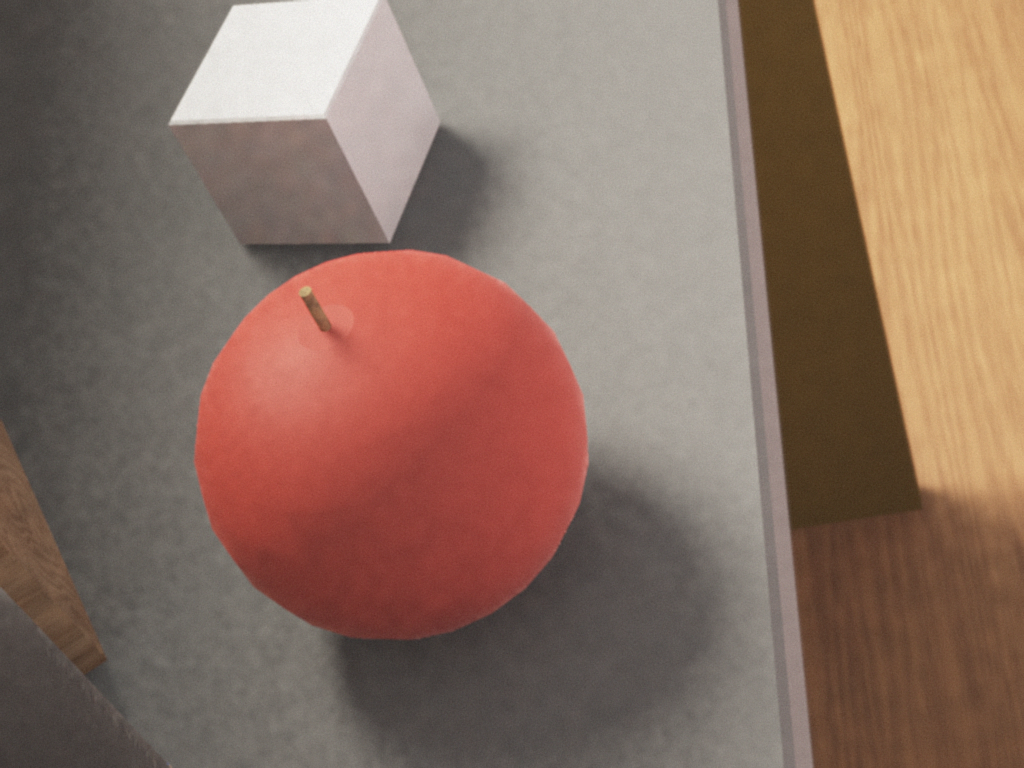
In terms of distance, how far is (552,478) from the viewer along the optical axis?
1.082ft

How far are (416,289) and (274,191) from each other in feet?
0.414

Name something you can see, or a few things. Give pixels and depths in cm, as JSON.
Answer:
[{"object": "block", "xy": [308, 122], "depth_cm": 41.9}]

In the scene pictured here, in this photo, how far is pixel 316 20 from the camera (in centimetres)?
44.3

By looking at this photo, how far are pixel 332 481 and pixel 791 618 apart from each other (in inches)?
4.20

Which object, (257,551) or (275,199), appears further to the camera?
(275,199)

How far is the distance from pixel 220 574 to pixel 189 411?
0.179 feet

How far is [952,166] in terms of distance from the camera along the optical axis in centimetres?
136.0

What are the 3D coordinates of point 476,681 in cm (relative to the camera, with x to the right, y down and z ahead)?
(-0.7, 6.1, 35.4)

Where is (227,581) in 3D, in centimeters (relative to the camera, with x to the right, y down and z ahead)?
(-6.5, 4.5, 39.2)

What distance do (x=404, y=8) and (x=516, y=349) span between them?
217 mm

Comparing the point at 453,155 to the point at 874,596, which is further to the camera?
the point at 874,596

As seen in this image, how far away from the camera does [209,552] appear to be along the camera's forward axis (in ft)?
1.309

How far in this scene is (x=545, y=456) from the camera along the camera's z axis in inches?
12.89

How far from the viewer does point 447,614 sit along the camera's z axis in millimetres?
333

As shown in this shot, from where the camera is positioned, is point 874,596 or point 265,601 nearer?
point 265,601

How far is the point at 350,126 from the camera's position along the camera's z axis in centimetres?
42.7

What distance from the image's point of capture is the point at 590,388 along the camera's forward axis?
1.298 ft
